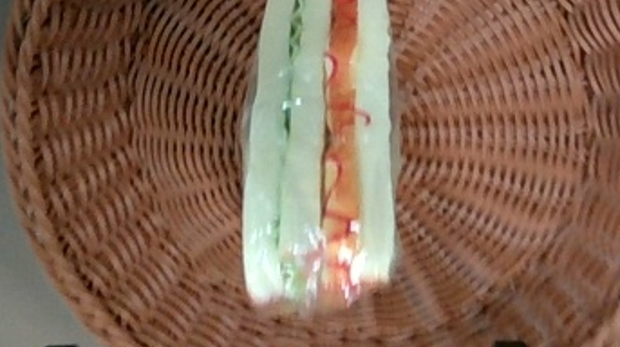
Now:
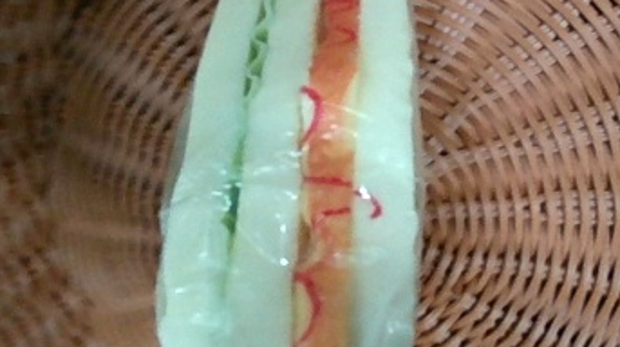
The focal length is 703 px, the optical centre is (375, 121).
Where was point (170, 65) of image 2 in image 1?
[228, 22]
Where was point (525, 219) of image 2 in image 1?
[467, 141]
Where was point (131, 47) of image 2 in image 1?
[200, 7]
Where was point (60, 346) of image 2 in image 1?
[134, 217]
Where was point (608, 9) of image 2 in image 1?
[530, 1]
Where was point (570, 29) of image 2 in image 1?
[504, 13]
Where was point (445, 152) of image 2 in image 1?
[415, 92]
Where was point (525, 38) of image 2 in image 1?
[474, 17]
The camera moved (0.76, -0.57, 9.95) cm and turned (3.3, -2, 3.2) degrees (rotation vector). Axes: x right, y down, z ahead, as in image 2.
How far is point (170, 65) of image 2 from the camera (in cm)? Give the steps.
Same point in image 1: (228, 22)
Lens distortion: small
Without the rotation = (228, 22) rotated by (-3.3, 2, -3.2) degrees = (250, 71)
Parallax in x = 250 − 170 = 80 px
Pixels from centre = 250 − 375 = -125 px
Depth = (focal length × move right − pixels from centre × move ahead) ÷ parallax = (703 × 0.76 − (-125) × 9.95) ÷ 80 = (534.28 − (-1243.75)) ÷ 80 = 1778.03 ÷ 80 = 22.2 cm
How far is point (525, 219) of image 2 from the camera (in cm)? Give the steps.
Same point in image 1: (467, 141)
Lens distortion: small
Without the rotation = (467, 141) rotated by (-3.3, 2, -3.2) degrees = (495, 176)
Parallax in y = 176 − 219 = -43 px
Pixels from centre = 176 − 121 = 55 px
Depth = (focal length × move down − pixels from centre × move ahead) ÷ parallax = (703 × (-0.57) − 55 × 9.95) ÷ (-43) = (-400.71 − 547.25) ÷ (-43) = -947.96 ÷ (-43) = 22.0 cm
